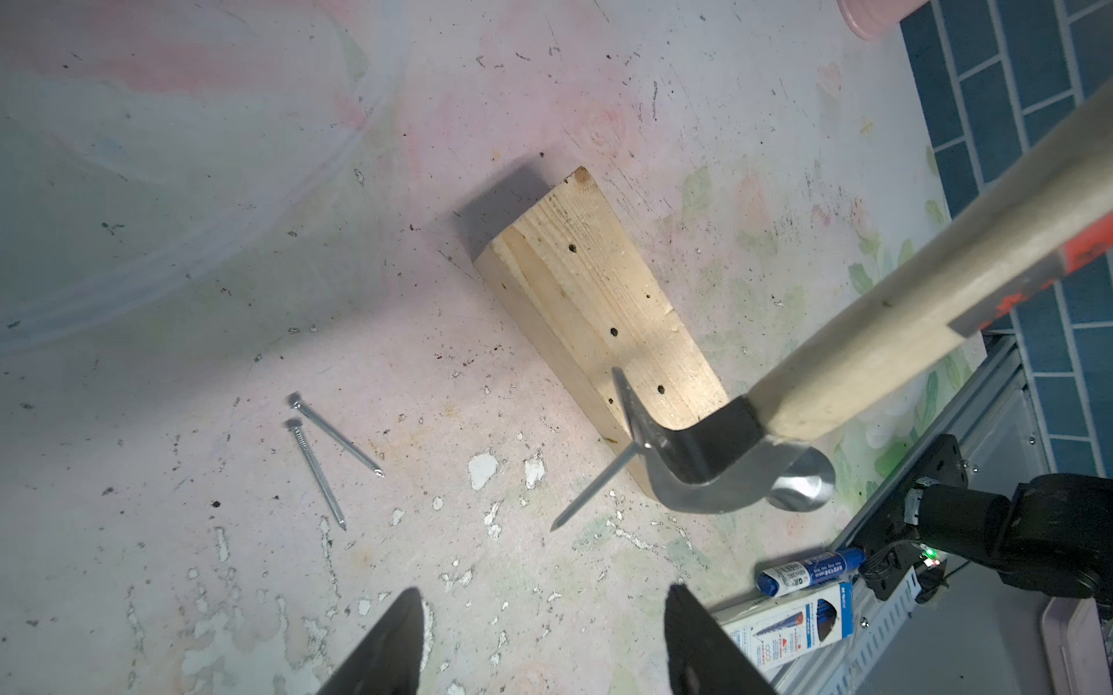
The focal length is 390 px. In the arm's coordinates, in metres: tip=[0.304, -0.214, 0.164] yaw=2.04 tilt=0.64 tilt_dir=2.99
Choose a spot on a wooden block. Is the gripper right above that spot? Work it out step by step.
Wooden block: pixel (562, 266)
Spot straight below the gripper: (443, 472)
Offset right in the picture ≈ 0.059 m
Offset up in the picture ≈ 0.111 m
Picture right, in the arm's axes = (cos(yaw), sin(yaw)) = (cos(2.04), sin(2.04)) = (-0.452, 0.892)
Picture up, in the arm's axes = (-sin(yaw), cos(yaw)) = (-0.892, -0.452)
Move = offset right × picture right + offset up × picture up = 0.059 × (-0.452, 0.892) + 0.111 × (-0.892, -0.452) = (-0.126, 0.002) m
Goal = tip + move = (0.304, -0.214) + (-0.126, 0.002) = (0.178, -0.212) m
Length of the move = √((-0.126)² + 0.002²) = 0.126 m
Lined up (within 0.02 m)? 0.126 ≥ 0.02, so no
